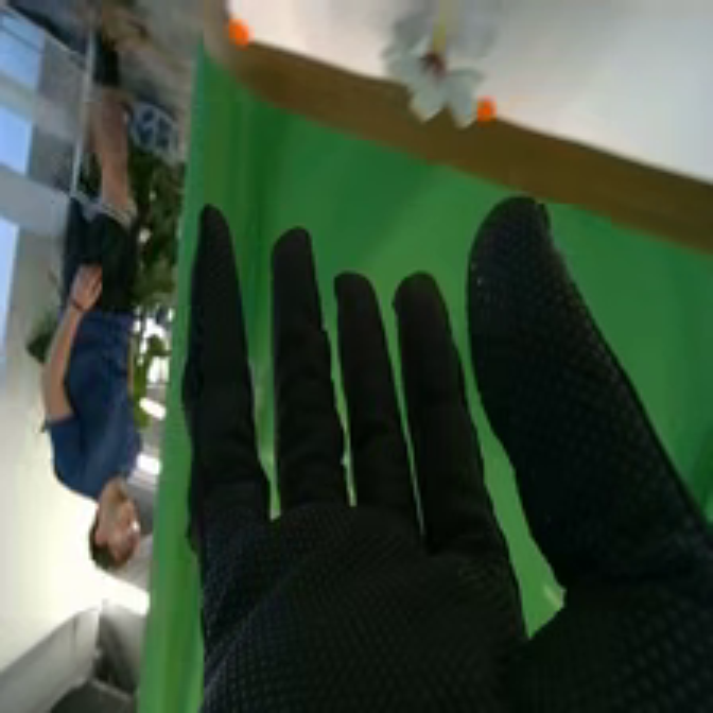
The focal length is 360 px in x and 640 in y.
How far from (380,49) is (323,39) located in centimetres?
3.1

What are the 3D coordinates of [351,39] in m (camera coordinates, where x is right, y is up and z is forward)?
(-0.004, 0.090, 0.182)

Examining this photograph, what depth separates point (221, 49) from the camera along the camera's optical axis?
0.727 ft

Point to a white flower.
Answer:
[431, 77]

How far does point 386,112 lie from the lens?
0.221m

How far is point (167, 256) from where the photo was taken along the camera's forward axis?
97.93 inches

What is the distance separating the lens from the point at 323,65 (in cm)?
20.5

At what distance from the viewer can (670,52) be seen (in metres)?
0.135

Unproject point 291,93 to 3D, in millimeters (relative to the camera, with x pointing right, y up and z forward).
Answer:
(-45, 97, 237)

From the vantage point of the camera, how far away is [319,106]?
237 millimetres

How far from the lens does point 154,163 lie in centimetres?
250.4

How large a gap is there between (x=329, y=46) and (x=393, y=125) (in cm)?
5.5

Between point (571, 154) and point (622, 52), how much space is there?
6.1cm

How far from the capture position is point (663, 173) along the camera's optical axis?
19.0 centimetres
